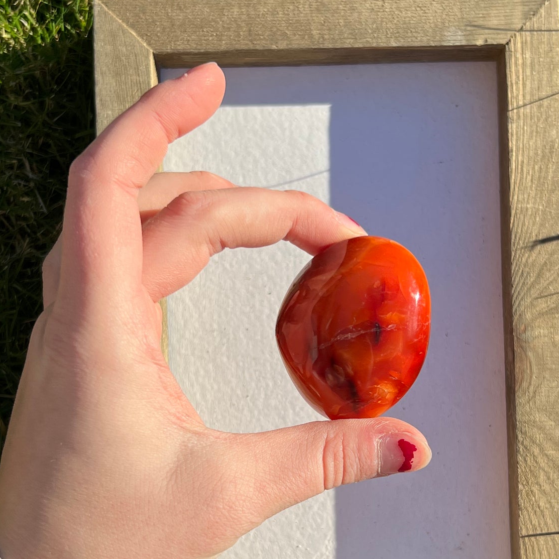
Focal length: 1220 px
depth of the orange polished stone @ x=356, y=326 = 0.38 m
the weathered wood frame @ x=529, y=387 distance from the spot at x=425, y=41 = 0.13 m
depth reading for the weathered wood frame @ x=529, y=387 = 0.44 m
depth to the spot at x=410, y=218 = 0.46 m
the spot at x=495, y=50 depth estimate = 0.45 m
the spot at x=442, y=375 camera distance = 0.46 m
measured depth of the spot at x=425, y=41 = 0.44 m
